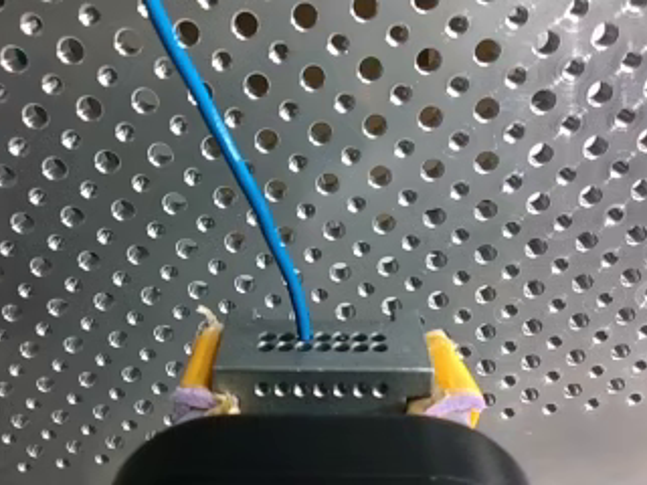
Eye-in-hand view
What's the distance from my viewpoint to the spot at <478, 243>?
24.8 centimeters.

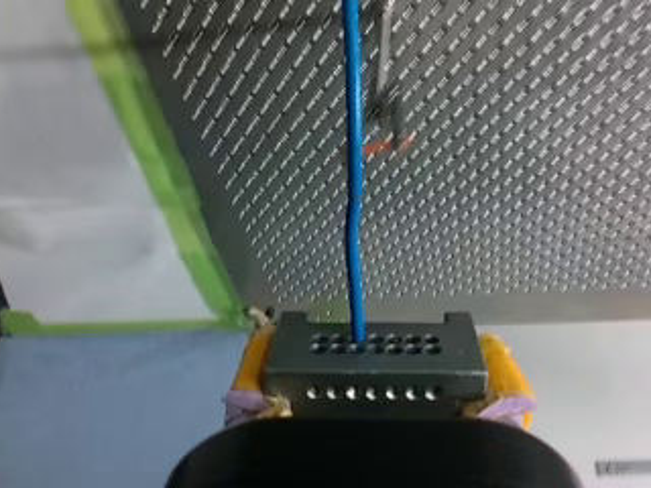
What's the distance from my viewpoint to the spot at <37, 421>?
94.3 centimeters.

